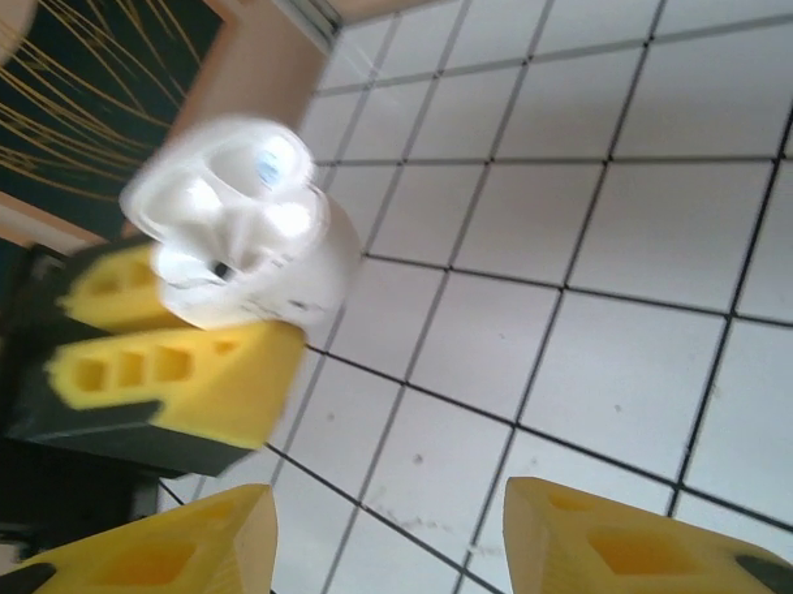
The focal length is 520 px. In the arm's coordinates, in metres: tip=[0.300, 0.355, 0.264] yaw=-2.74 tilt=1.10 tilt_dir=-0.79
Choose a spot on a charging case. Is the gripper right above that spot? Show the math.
Charging case: at (253, 222)
Where the gripper would land: (674, 566)
Offset right in the picture ≈ -0.020 m
Offset up in the picture ≈ 0.062 m
Picture right, in the arm's axes = (cos(yaw), sin(yaw)) = (cos(-2.74), sin(-2.74)) = (-0.920, -0.391)
Picture up, in the arm's axes = (-sin(yaw), cos(yaw)) = (0.391, -0.920)
Move = offset right * picture right + offset up * picture up = -0.020 * (-0.920, -0.391) + 0.062 * (0.391, -0.920) = (0.043, -0.049) m
Target = tip + move = (0.300, 0.355) + (0.043, -0.049) = (0.343, 0.306) m
Length of the move = sqrt(0.043^2 + (-0.049)^2) = 0.065 m
Lined up (within 0.02 m)? 0.065 >= 0.02, so no
